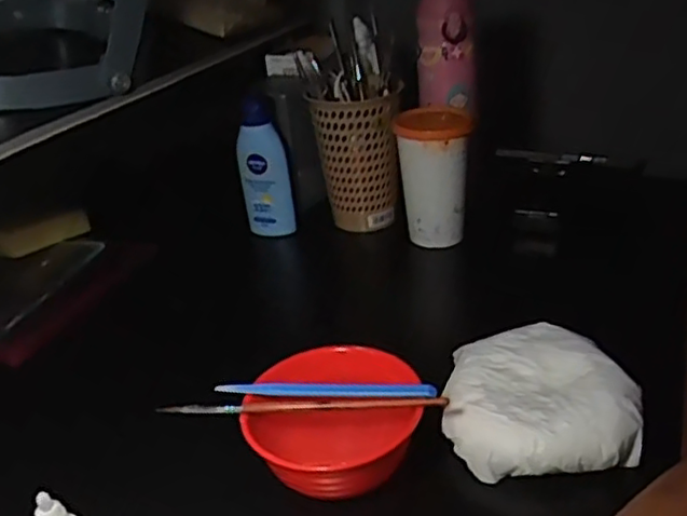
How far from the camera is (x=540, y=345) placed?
1.559 ft

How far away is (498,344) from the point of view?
48.3 centimetres

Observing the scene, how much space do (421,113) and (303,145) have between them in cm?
16.3

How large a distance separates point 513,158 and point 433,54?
142mm

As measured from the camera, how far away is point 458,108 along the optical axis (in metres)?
0.695

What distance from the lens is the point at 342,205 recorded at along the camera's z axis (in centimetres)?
73.0

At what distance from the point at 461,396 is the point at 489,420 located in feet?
0.097

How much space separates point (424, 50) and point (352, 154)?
0.126 meters

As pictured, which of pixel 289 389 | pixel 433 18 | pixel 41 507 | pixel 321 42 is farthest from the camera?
pixel 321 42

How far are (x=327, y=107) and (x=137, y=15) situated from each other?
0.595ft

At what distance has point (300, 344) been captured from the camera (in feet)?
2.788

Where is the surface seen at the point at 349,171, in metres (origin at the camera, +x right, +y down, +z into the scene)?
(0.007, -0.087, 0.705)

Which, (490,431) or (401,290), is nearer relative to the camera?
(490,431)

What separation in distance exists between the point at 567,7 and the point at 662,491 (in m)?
0.543

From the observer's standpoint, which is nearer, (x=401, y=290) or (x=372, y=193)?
(x=372, y=193)

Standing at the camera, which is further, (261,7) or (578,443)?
(261,7)

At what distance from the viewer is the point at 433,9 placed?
2.161ft

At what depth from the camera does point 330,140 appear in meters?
0.696

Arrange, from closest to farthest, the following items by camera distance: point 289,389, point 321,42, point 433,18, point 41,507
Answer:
1. point 41,507
2. point 289,389
3. point 433,18
4. point 321,42

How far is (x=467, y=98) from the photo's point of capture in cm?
69.7

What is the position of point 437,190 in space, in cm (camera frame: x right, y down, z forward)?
(8.9, -6.4, 66.4)

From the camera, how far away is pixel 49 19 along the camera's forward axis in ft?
2.294

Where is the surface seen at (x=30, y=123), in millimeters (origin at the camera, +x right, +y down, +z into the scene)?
(-258, -111, 602)
